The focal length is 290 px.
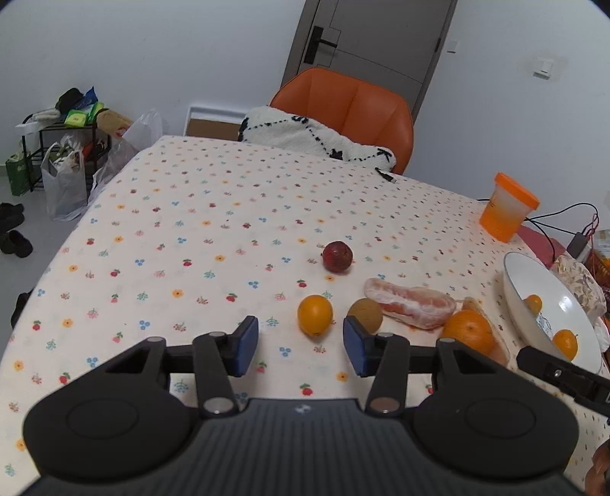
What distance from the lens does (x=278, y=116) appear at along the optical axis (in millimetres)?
752

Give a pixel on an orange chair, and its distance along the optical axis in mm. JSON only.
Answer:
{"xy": [355, 111], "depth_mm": 842}

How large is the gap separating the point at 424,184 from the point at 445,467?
56.8 cm

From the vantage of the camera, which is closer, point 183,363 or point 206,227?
point 183,363

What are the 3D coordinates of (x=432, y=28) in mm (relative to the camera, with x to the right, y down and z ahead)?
(790, -1384, 1185)

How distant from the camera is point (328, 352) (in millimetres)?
174

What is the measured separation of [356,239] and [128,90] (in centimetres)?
165.2

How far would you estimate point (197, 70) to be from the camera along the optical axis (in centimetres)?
122.7

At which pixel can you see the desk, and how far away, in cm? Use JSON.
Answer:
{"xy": [172, 237], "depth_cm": 21.7}

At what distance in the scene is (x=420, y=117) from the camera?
1536 mm

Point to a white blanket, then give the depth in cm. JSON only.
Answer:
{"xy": [317, 137], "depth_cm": 76.8}

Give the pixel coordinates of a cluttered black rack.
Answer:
[57,141]

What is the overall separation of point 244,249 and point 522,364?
237 mm

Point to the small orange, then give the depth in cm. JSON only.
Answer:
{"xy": [315, 315], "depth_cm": 17.3}

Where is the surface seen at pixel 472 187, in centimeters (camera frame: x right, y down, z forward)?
(80.6, -32.0, 115.3)

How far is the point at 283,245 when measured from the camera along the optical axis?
248 mm

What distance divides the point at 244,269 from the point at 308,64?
1520 millimetres

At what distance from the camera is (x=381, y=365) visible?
3.22 inches

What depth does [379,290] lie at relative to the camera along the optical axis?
8.43 inches

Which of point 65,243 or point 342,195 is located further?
point 342,195

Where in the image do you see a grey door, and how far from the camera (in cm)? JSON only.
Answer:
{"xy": [366, 42], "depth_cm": 124.7}

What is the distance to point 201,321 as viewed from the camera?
0.546ft

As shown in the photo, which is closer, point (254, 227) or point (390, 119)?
point (254, 227)
